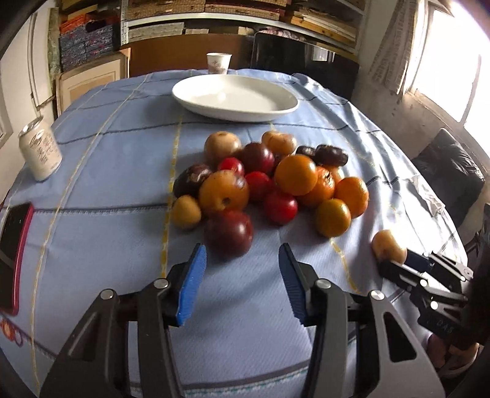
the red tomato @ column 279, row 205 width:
0.032 m.
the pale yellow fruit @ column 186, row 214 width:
0.027 m.
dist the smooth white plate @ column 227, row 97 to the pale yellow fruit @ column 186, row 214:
0.323 m.
